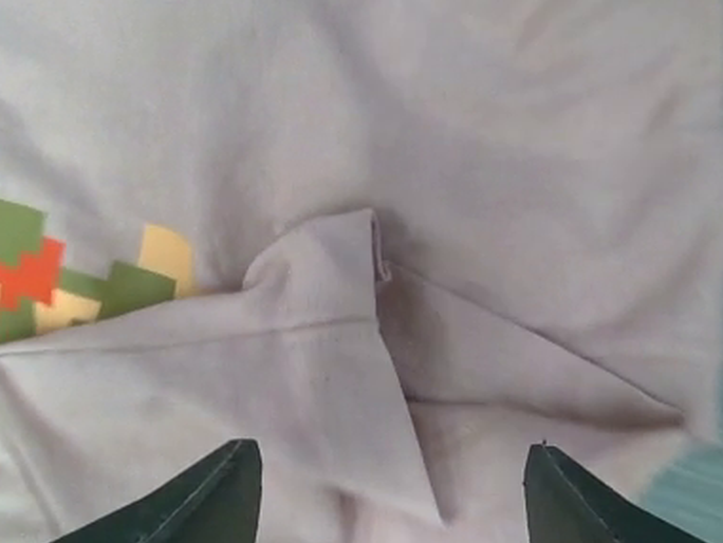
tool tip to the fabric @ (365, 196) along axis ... 0.09 metres
